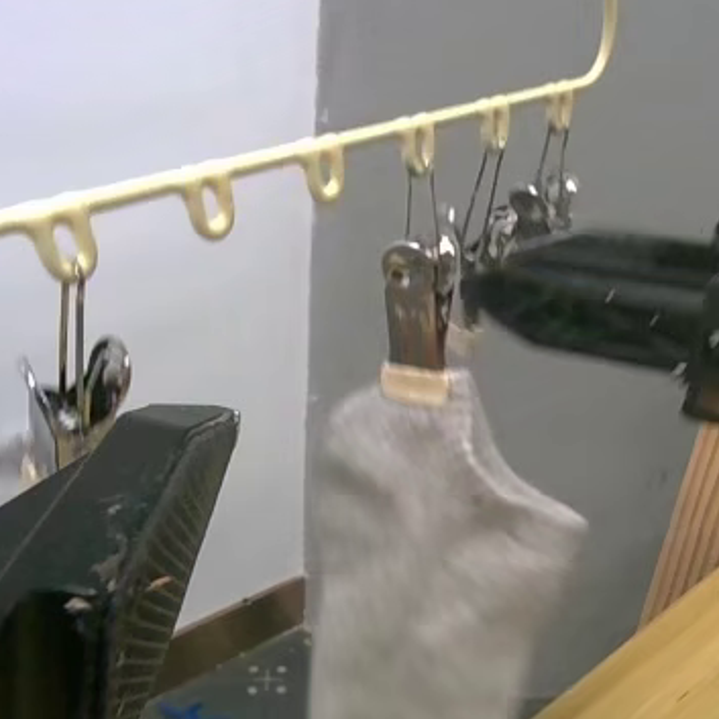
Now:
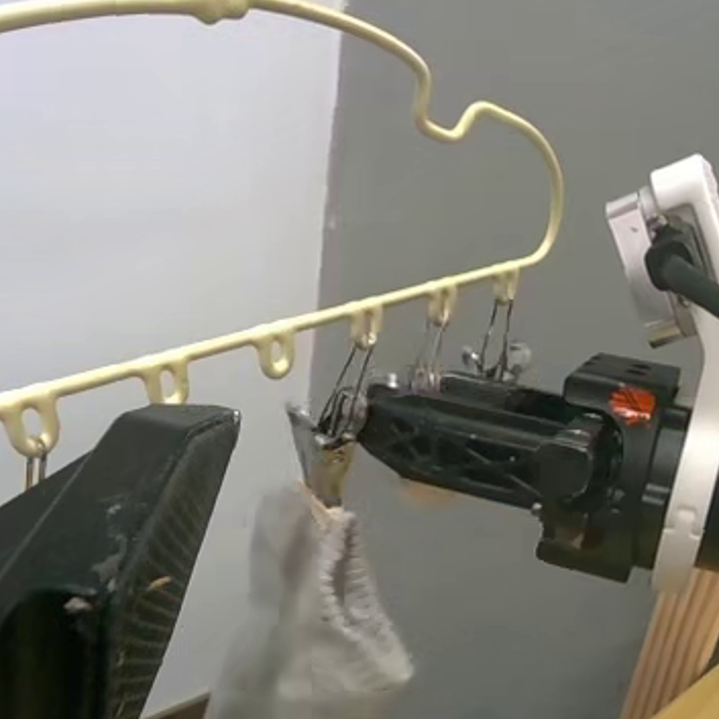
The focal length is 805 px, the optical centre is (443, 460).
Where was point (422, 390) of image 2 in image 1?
moved
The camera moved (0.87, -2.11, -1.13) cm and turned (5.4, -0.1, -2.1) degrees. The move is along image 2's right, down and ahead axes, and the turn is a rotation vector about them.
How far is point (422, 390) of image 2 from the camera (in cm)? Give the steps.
Same point in image 1: it moved, so can't triangulate
Depth ≈ 22.9 cm
